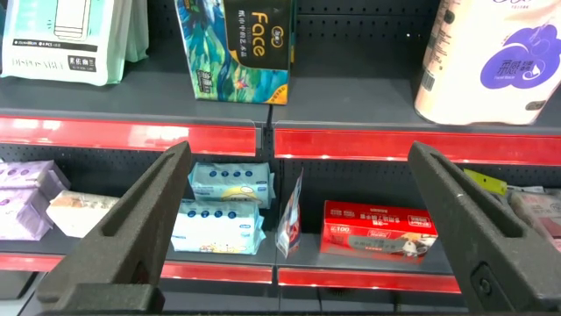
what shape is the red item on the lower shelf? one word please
rectangular

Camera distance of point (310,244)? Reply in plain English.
Estimated at 71.7 cm.

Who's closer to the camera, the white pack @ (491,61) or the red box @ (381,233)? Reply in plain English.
I'd say the white pack.

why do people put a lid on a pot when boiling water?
the lid traps heat so the water boils faster.

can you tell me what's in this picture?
a gripper is reaching toward dark store shelves with red edge strips, stocked with various packaged goods.

